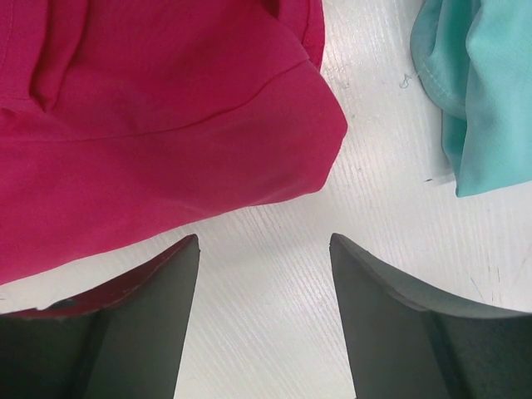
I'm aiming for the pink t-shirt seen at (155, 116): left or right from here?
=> left
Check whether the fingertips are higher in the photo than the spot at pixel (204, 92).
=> no
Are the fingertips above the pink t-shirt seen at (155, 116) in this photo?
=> no
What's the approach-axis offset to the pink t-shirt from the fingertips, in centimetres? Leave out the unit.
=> 5.8
